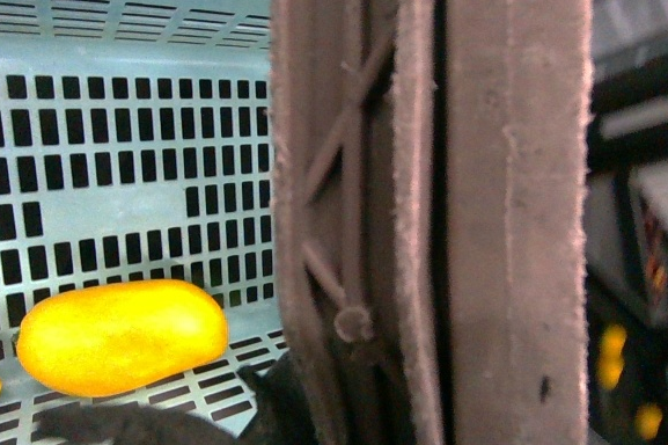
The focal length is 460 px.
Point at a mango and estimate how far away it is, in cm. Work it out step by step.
Location: (123, 337)
Edge pixels: (112, 284), (131, 390)
Apparent span = √((131 - 112)² + (390 - 284)²) = 108 px
Actual span ≈ 6.1 cm
Depth = focal length × actual span / apparent span = 460 × 6.1 / 108 = 26.0 cm
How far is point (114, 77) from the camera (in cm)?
28.0
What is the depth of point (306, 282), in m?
0.082
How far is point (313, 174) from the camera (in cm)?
8.0
